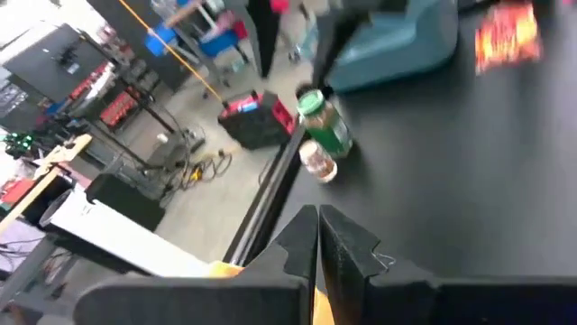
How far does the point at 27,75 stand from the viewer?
97.63 inches

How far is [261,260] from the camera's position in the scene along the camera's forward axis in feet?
0.213

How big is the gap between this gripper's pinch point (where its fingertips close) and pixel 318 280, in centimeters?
28.0

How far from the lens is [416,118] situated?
1.465 feet

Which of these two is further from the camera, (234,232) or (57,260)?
(57,260)

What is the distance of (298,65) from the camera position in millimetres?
3108

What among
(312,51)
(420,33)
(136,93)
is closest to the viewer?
(420,33)

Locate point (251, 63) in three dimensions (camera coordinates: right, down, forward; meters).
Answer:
(-0.549, -1.393, 4.006)

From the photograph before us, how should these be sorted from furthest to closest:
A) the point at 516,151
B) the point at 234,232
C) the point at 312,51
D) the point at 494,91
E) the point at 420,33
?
1. the point at 234,232
2. the point at 312,51
3. the point at 420,33
4. the point at 494,91
5. the point at 516,151

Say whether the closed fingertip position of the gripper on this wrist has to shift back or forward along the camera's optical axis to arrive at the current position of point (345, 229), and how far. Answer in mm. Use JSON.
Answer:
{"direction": "back", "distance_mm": 28}

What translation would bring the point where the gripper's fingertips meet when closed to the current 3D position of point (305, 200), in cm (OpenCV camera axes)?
(1.2, 3.8, 35.9)

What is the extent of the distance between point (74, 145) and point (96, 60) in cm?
90.6

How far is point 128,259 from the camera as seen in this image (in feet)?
3.833

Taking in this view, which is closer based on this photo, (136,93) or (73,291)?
(73,291)

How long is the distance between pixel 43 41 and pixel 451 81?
3395 mm

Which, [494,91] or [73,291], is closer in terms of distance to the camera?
[494,91]

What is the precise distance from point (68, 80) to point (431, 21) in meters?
3.286

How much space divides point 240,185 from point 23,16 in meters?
3.525

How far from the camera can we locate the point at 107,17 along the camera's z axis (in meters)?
4.041

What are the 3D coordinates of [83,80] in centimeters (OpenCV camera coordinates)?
(-200.7, -81.5, 279.4)

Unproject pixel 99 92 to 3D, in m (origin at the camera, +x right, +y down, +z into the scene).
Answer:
(-1.888, -0.716, 2.855)

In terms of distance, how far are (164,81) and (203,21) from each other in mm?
1485

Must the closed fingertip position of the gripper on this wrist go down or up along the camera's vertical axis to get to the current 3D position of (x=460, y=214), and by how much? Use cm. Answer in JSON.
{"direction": "down", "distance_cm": 3.4}

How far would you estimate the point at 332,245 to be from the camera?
0.081 m

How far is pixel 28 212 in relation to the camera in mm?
2249

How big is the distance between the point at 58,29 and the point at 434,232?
3.534m

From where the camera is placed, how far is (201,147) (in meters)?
3.189
